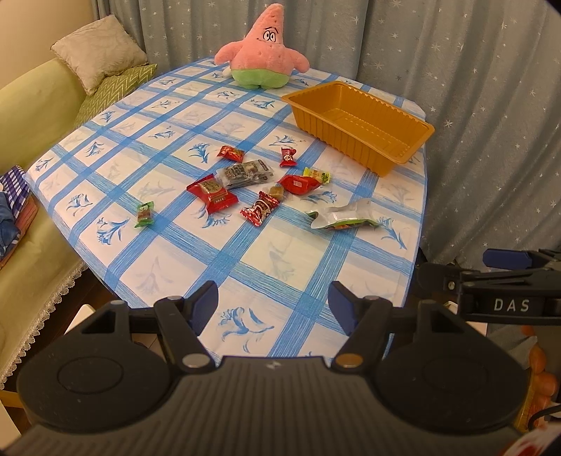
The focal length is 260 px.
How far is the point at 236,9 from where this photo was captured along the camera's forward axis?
78.7cm

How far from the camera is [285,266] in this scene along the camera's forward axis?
0.33 meters

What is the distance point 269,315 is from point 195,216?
180 millimetres

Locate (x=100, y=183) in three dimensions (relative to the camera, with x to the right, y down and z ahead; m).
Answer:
(-0.319, -0.072, 0.406)

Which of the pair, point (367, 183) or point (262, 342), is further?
point (367, 183)

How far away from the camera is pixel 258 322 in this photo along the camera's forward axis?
278 millimetres

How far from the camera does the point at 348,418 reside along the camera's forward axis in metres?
0.04

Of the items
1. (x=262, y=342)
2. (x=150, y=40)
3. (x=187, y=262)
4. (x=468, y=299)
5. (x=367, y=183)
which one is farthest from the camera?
(x=150, y=40)

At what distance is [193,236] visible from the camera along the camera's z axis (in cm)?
34.8

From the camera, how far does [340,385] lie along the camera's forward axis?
5.1cm

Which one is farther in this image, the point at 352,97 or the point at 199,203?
the point at 352,97

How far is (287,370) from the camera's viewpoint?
2.22 inches

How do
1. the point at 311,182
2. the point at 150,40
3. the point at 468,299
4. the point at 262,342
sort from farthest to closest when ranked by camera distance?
the point at 150,40 → the point at 311,182 → the point at 262,342 → the point at 468,299

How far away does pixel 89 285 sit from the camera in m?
0.98

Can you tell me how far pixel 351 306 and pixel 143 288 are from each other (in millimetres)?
277

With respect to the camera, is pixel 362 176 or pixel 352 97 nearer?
pixel 362 176

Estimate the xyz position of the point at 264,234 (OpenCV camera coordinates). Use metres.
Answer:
(-0.011, 0.017, 0.358)

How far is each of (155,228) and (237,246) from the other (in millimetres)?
127

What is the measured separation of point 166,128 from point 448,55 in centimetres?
87.3

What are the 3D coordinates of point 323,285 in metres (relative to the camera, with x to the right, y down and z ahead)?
(0.062, 0.078, 0.312)

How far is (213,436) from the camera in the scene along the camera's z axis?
0.04 meters

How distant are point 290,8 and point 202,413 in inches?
43.83

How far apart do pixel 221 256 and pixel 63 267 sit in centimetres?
100.1
